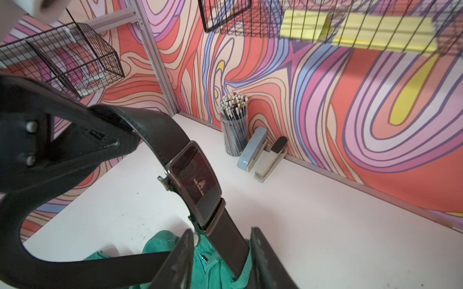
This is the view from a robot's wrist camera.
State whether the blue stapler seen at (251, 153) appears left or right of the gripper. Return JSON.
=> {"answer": "right"}
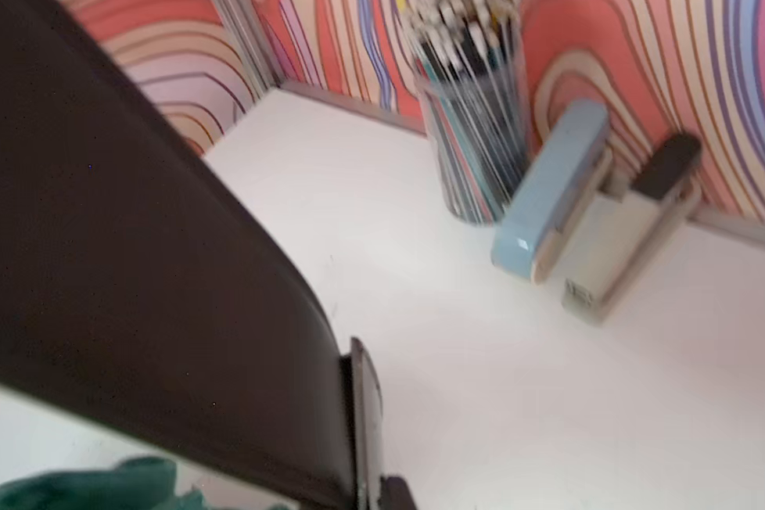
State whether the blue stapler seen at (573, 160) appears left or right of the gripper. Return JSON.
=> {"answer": "right"}
